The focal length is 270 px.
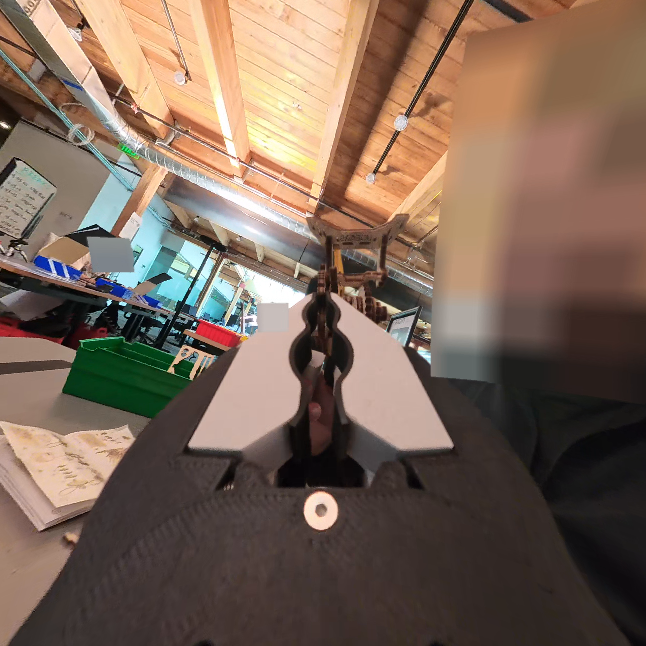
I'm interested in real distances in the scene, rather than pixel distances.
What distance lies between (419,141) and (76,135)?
17.017 ft

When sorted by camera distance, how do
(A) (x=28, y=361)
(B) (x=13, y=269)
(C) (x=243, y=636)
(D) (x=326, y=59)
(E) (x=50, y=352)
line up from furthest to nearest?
(D) (x=326, y=59) > (B) (x=13, y=269) > (E) (x=50, y=352) > (A) (x=28, y=361) > (C) (x=243, y=636)

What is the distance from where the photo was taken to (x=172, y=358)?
74.2 centimetres

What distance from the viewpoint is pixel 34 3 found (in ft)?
7.488

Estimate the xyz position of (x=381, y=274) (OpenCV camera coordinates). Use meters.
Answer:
(0.035, -0.029, 0.161)

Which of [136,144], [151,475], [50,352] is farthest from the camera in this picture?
[136,144]

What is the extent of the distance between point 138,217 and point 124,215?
172mm

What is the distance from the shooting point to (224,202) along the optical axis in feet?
14.840

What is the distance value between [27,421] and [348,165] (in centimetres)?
393.2

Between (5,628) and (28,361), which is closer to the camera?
(5,628)

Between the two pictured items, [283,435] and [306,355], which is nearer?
[283,435]

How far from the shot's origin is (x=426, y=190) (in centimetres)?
292.4

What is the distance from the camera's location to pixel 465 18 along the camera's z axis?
6.038 feet

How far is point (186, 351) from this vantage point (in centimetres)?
77.7

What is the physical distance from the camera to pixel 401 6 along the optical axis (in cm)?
190.6

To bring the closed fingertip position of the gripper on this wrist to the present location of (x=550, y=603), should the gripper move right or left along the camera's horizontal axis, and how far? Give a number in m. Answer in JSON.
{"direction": "right", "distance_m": 0.033}

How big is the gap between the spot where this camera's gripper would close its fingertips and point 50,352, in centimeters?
87.9

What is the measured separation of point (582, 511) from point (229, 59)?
3.875 meters

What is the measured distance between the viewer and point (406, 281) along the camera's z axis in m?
4.384

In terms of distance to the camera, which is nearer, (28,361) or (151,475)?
(151,475)

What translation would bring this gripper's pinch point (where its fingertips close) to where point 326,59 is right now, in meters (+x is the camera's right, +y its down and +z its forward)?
(0.032, -2.348, 2.281)

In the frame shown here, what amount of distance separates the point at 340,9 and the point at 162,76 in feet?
8.565

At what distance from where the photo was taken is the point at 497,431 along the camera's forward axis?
0.067m

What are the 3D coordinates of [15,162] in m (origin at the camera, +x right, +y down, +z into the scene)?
(-1.351, -0.705, 1.190)

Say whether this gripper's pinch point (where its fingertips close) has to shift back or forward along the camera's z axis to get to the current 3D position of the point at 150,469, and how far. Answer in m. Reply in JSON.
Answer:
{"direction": "back", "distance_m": 0.092}

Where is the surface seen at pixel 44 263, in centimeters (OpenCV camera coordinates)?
(-245.7, -52.4, 239.2)
